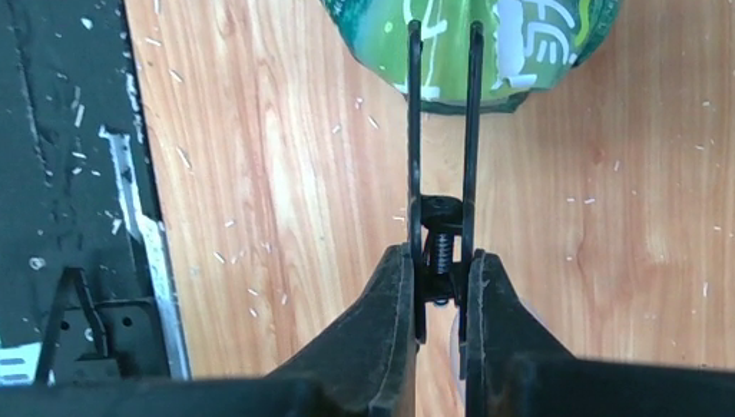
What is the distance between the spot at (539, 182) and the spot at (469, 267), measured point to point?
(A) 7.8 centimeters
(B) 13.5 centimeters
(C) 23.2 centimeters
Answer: (C)
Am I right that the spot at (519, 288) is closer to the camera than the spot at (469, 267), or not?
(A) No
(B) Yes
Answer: (A)
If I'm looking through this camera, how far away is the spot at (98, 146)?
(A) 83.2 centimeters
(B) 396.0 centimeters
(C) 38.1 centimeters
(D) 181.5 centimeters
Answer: (C)
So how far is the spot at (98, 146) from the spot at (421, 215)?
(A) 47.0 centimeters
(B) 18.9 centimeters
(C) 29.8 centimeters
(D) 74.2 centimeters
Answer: (C)
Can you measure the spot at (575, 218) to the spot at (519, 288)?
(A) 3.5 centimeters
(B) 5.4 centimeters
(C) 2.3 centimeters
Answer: (B)
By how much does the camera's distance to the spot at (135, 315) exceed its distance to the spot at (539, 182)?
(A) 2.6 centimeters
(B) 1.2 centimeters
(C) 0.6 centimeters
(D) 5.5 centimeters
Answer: (D)
